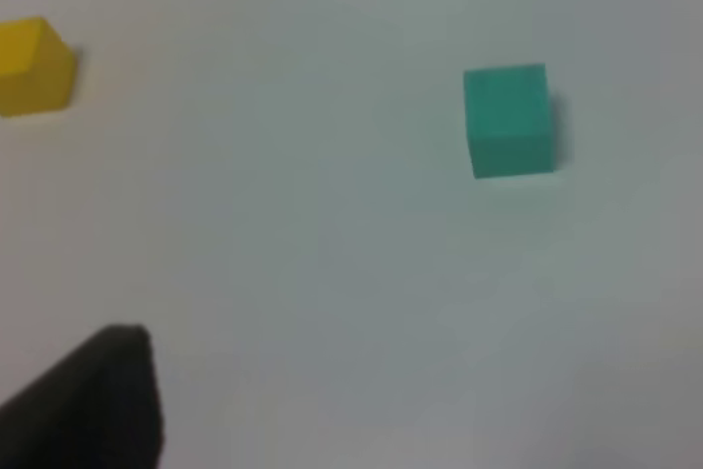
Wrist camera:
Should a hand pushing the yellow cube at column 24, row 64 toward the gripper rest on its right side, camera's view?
no

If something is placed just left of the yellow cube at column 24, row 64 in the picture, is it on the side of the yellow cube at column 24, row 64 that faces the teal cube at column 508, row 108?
no

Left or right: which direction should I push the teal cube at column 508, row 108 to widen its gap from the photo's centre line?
right

